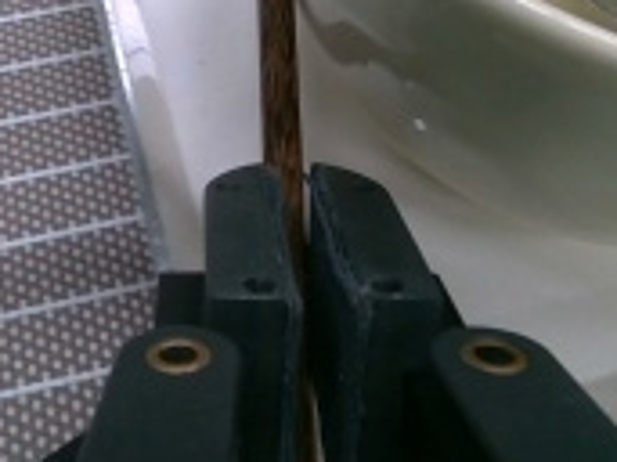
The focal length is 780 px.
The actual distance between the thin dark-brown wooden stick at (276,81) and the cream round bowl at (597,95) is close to 6.5 centimetres.
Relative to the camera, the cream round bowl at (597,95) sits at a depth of 7.6 centimetres.
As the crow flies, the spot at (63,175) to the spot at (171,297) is 5.9 centimetres.
